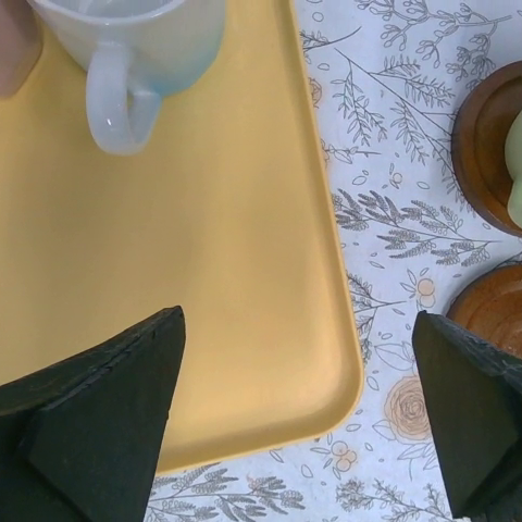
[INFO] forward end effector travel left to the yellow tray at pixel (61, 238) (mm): 91
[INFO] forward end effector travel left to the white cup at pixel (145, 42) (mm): 111
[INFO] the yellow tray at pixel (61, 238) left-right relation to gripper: left
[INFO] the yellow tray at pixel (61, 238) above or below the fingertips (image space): above
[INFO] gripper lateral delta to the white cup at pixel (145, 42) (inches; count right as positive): -2.5
